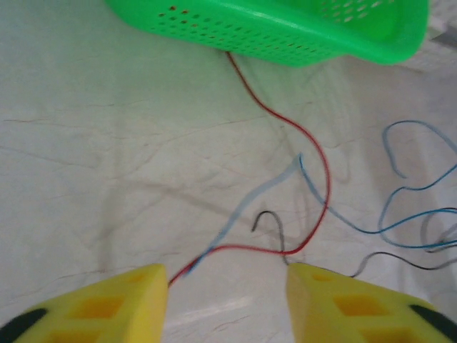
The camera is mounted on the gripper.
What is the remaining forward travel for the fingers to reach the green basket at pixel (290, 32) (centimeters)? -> About 10.2 centimeters along the axis.
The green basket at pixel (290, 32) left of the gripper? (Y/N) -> N
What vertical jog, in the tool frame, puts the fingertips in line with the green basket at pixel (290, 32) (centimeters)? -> Go 7.4 centimeters up.
